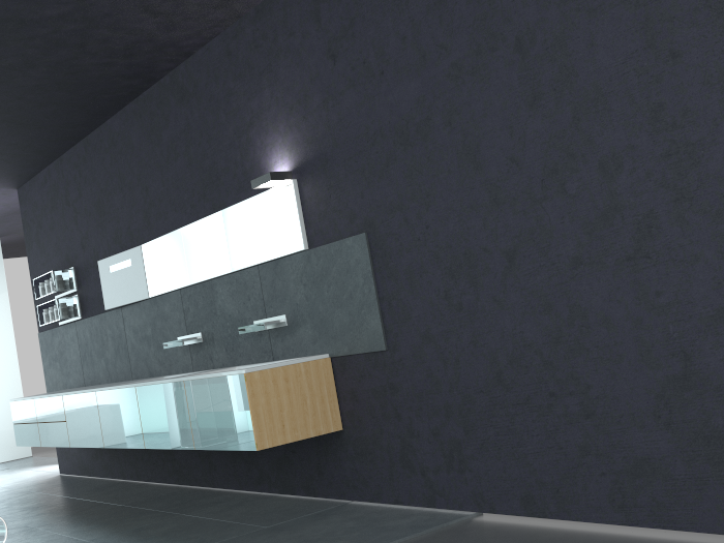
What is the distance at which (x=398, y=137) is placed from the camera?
5.86 metres

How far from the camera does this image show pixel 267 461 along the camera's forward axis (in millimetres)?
7532

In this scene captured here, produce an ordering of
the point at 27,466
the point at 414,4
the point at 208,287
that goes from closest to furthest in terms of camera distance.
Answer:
the point at 414,4 < the point at 208,287 < the point at 27,466

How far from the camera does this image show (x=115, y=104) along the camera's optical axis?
8874 mm

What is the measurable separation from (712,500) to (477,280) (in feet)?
5.71

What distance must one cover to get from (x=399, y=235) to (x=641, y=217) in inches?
70.5

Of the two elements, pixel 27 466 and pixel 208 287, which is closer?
pixel 208 287

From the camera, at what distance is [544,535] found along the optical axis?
16.3ft

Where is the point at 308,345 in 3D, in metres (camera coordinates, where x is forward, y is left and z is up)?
(6.85, 0.40, -0.56)

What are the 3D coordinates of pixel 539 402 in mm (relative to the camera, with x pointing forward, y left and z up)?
(5170, -981, -729)

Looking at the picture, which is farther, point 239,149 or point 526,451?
point 239,149

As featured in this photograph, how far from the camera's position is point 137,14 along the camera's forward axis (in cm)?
670

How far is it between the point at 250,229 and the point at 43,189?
4886 mm

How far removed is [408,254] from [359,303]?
0.61 metres

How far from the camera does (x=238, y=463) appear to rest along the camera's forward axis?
26.0 feet

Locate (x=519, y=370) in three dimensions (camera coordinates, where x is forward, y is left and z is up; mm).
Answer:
(5259, -888, -562)

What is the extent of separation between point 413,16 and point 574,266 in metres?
1.89

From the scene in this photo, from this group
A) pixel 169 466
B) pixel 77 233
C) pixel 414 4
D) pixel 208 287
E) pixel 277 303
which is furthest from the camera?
pixel 77 233

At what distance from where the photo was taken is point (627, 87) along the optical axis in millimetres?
4533

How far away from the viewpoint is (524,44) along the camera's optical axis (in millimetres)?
4992

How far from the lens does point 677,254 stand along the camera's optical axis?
4411 mm

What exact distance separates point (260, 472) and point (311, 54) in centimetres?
346
